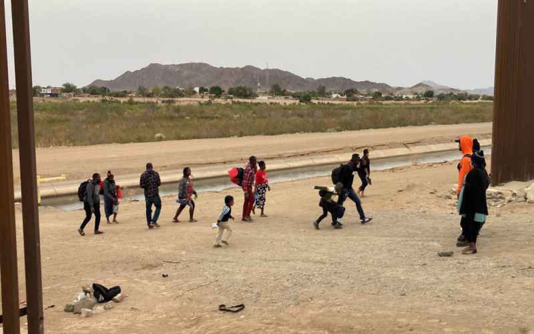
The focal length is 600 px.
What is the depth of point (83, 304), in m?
7.906
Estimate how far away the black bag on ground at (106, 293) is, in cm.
814.8
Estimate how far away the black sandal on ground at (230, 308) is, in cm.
766.4
